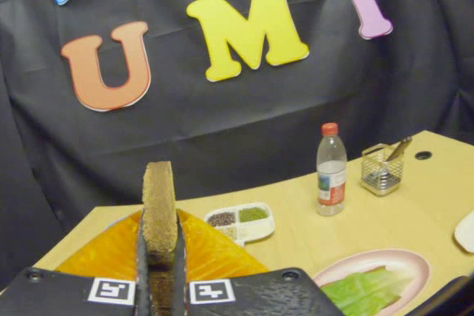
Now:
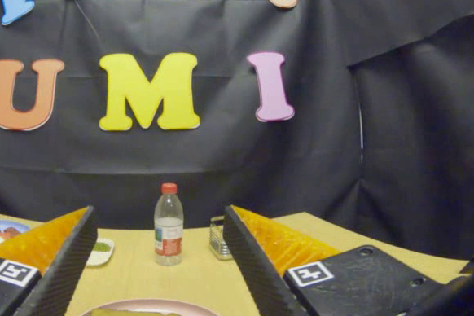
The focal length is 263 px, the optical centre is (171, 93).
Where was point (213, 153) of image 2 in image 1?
[330, 80]
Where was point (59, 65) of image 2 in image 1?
[142, 26]
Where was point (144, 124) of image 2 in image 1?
[253, 64]
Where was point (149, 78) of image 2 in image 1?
[245, 15]
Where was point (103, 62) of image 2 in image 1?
[191, 10]
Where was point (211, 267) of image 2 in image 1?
[374, 206]
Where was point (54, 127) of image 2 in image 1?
[158, 93]
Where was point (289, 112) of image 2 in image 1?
[388, 26]
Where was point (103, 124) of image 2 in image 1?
[211, 75]
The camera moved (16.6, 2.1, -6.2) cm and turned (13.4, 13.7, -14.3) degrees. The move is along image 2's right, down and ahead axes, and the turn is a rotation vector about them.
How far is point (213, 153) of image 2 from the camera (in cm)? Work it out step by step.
Match in image 1: (330, 80)
Lens distortion: too large to triangulate
Depth by eye ≈ 90.1 cm
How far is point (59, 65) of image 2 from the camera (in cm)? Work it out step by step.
Match in image 1: (142, 26)
Lens distortion: too large to triangulate
Depth by eye ≈ 91.2 cm
